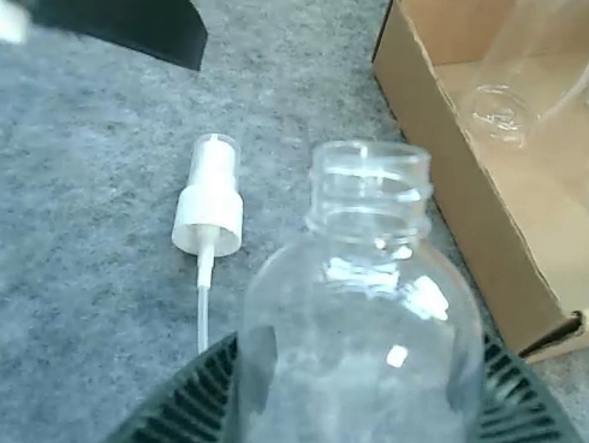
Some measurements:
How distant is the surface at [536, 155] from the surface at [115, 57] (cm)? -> I'd say 18.7 cm.
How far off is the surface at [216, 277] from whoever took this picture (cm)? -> The depth is 18.8 cm.
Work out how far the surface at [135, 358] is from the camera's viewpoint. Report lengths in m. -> 0.170 m or so.
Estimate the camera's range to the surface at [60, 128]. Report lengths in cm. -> I'd say 21.4 cm.
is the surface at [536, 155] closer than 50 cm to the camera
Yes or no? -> yes
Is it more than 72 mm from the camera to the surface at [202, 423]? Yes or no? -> yes
